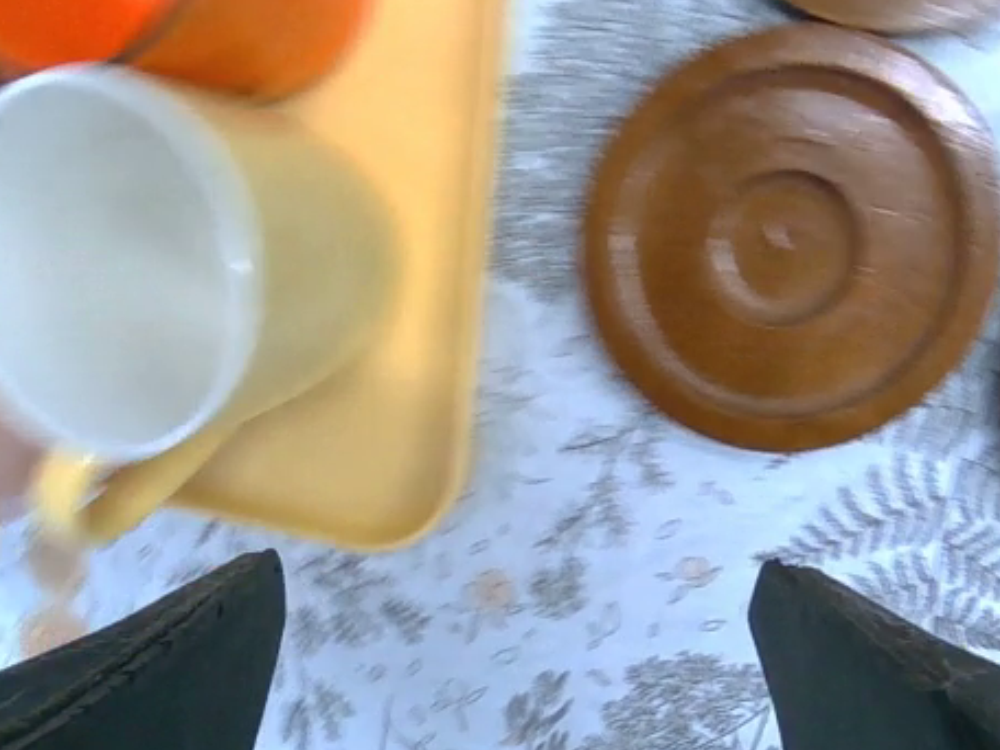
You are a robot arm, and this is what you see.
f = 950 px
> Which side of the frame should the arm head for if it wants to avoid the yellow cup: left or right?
right
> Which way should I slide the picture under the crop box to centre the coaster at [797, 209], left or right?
left
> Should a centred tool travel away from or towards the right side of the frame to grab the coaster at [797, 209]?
towards
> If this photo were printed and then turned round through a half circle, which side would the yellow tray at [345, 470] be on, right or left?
right
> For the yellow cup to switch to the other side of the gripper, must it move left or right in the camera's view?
right
